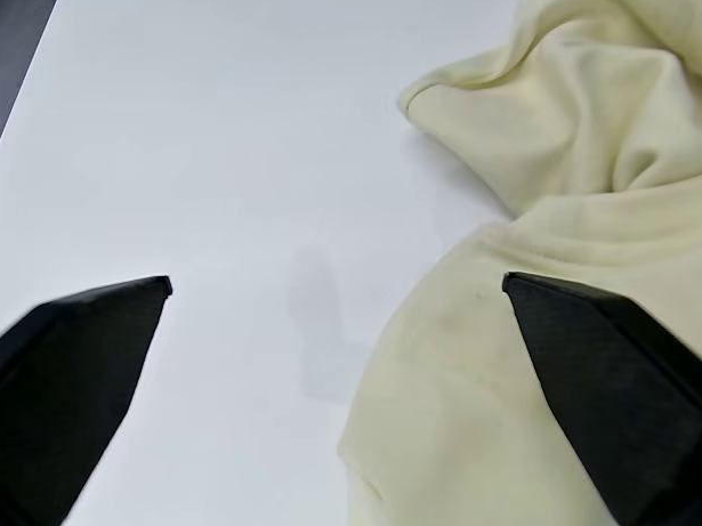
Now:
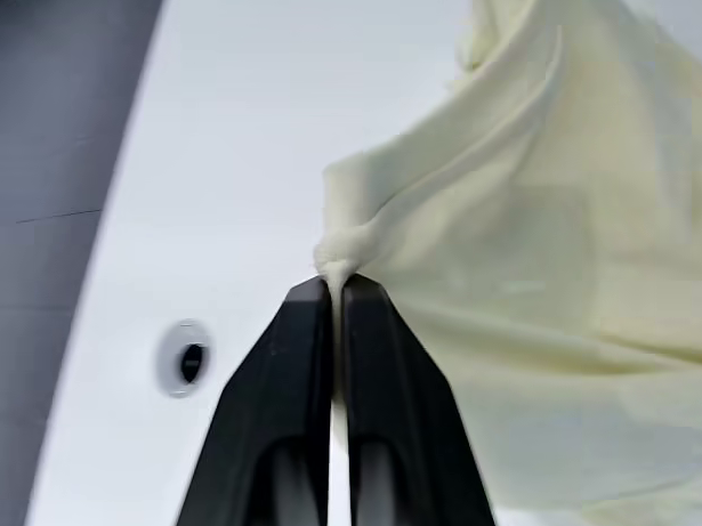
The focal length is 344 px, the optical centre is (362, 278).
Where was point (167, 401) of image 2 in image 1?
out of view
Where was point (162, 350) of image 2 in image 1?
out of view
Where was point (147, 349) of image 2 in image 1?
out of view
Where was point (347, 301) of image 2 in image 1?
on the gripper
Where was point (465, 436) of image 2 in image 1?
on the gripper
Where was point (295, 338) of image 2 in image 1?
on the gripper
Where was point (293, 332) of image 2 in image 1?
on the gripper
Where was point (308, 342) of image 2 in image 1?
on the gripper
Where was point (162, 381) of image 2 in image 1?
out of view
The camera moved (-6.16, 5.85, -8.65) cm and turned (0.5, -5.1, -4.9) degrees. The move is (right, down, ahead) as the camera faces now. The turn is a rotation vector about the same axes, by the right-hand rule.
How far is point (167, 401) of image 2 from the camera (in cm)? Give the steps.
In image 1: out of view, so can't triangulate
Depth ≈ 29.5 cm
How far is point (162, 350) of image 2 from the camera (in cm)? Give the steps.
In image 1: out of view, so can't triangulate
Depth ≈ 31.7 cm
